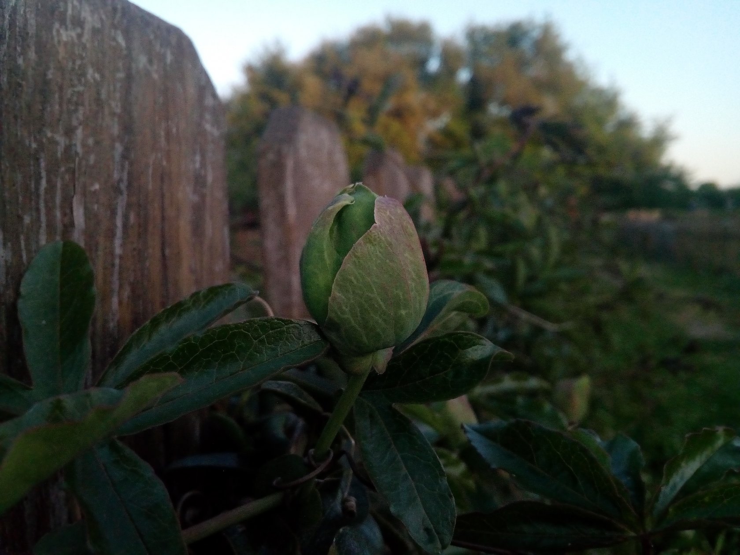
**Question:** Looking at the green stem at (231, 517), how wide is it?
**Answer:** 0.3cm

